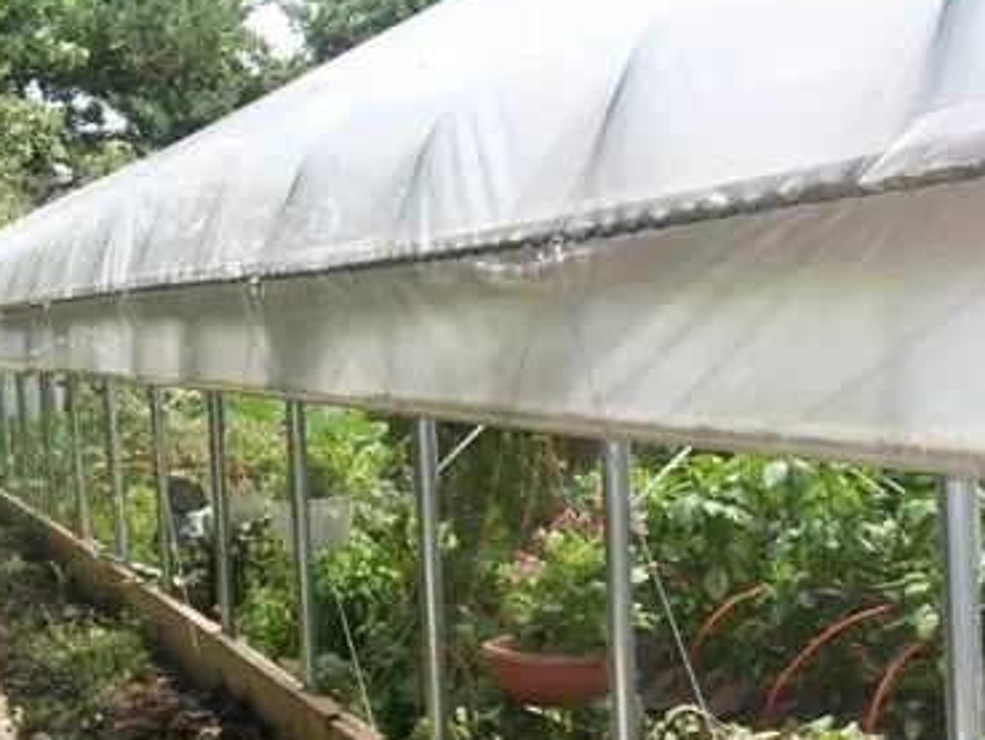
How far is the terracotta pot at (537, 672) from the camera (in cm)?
444.5
